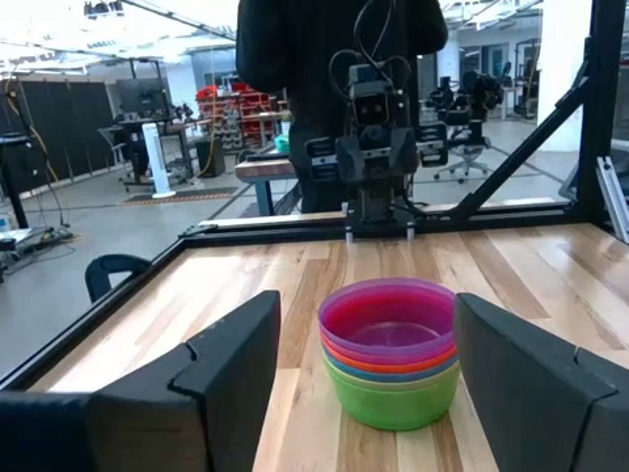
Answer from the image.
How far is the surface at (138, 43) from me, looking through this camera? 16.5 feet
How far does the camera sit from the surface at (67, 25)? 15.7 feet
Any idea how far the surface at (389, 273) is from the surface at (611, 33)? 1.6 feet
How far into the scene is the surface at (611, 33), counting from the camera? 2.0 feet
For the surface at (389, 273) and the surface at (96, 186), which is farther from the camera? the surface at (96, 186)
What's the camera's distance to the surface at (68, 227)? 14.2 feet
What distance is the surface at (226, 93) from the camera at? 17.4 feet
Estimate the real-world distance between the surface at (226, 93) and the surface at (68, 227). 7.7 feet
